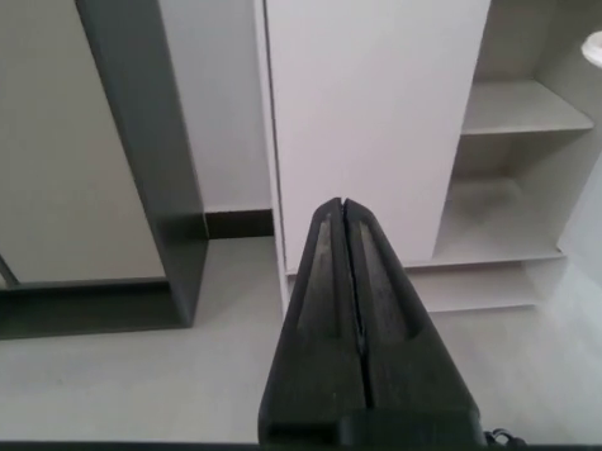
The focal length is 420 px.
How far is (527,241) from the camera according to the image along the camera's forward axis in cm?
42.6

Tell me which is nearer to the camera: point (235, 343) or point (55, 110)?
point (55, 110)

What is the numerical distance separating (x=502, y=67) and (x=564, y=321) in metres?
0.290

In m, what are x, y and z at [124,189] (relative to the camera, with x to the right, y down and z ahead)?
(-0.143, -0.029, 0.341)

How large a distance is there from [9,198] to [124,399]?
0.211 meters

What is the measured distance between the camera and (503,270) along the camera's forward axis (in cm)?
47.8

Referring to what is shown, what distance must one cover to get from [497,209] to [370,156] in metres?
0.215

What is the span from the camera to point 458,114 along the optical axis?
12.38 inches

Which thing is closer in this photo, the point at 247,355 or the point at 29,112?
the point at 29,112

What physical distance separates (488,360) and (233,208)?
1.162ft

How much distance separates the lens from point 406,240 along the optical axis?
393mm

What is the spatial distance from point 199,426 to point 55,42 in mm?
326

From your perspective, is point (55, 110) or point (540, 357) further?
point (540, 357)

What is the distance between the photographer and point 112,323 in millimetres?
454

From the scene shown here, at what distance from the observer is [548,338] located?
1.431 ft

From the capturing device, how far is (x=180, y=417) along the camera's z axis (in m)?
0.385

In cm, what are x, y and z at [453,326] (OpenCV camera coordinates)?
(16.9, 11.2, 45.5)

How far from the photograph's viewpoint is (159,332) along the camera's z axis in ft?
1.512

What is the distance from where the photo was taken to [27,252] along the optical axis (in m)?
0.379

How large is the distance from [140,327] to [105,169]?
200 mm

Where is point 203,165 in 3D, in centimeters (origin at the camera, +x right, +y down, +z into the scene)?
(-12.0, -7.4, 51.7)
